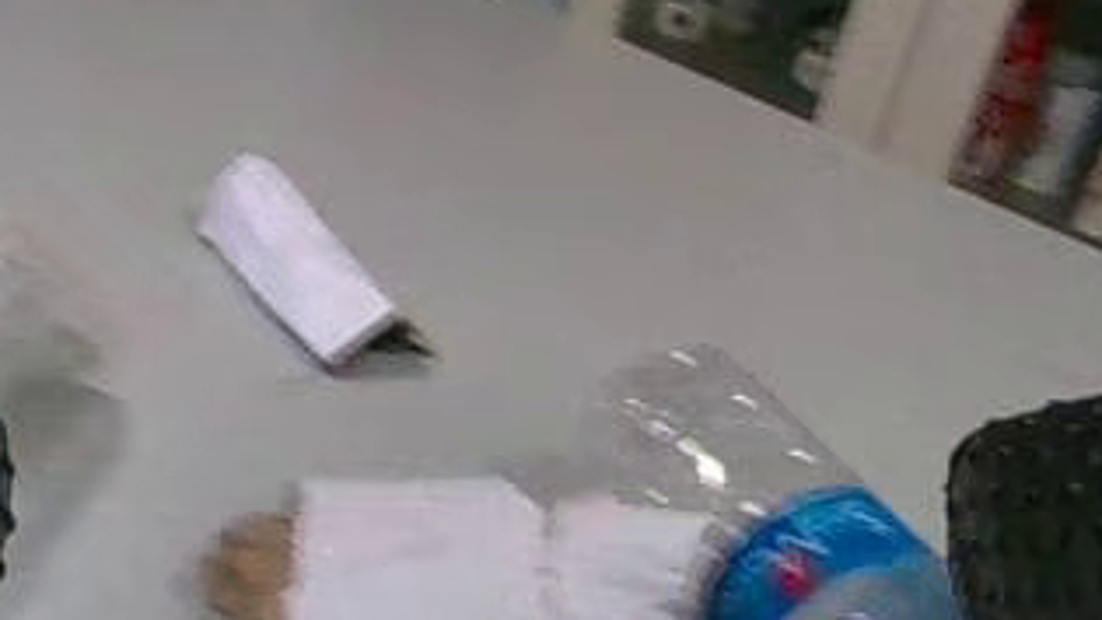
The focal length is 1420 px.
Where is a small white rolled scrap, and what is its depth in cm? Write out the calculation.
Location: (288, 257)
Edge pixels: (261, 311), (341, 243)
Size in the image = sqrt((341 - 261)^2 + (311 - 243)^2) = 105 px
Actual size: about 3.1 cm
Depth = focal length * actual size / size in the image = 1420 * 3.1 / 105 = 41.9 cm
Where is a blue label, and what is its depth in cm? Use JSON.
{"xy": [834, 604], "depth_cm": 26.1}
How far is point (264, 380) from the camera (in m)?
0.393
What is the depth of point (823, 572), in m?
0.270
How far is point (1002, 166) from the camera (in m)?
1.109
